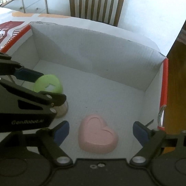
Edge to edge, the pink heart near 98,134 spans 68 mm.
